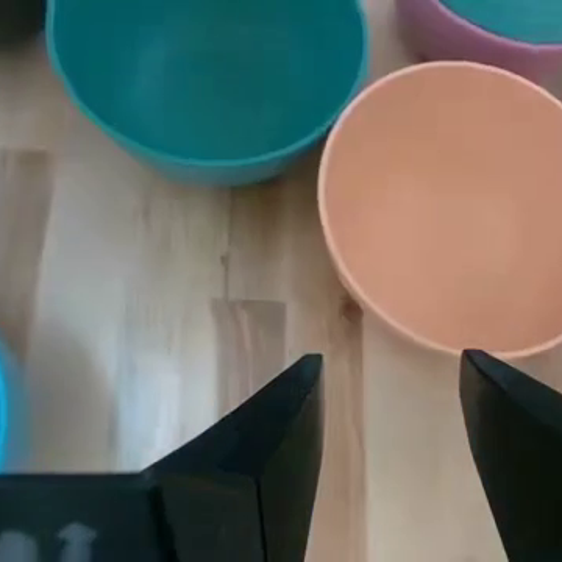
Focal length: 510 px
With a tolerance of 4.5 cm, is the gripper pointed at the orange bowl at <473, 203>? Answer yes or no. No
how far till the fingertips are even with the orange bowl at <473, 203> 21.3 cm
